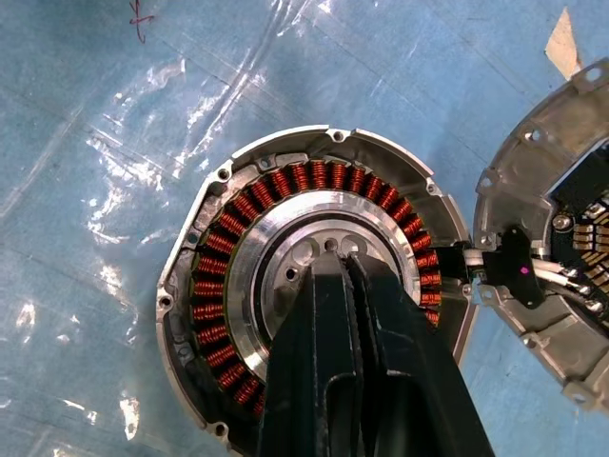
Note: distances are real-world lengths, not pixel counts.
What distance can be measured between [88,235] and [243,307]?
0.05m

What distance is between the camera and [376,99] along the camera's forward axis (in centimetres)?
14.6

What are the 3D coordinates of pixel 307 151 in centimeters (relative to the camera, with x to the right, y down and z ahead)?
(0.2, -2.3, 10.8)

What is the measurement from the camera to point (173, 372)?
0.289ft

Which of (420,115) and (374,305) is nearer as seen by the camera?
(374,305)

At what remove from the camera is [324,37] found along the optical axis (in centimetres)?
13.9

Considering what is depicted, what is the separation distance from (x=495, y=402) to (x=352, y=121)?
13.7 cm

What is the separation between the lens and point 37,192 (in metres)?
0.11

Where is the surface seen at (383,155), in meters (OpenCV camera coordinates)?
(0.025, -0.022, 0.110)

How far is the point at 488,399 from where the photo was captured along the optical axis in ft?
0.54

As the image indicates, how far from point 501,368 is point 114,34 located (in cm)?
19.8

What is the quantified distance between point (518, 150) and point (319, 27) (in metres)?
0.08

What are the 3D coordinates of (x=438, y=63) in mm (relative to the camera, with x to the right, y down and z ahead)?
(58, -71, 157)

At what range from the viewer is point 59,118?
11.0 centimetres

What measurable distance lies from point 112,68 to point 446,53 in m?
0.13

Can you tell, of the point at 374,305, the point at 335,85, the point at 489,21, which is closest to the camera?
the point at 374,305

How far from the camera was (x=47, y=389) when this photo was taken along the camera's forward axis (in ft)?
0.35

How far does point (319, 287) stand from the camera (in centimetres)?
8.2

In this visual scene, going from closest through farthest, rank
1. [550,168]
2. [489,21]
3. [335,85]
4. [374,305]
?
[374,305] < [550,168] < [335,85] < [489,21]

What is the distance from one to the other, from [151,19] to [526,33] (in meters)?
0.17

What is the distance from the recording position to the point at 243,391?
0.10 m

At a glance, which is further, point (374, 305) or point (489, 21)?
point (489, 21)

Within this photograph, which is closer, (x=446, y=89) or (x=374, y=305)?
(x=374, y=305)
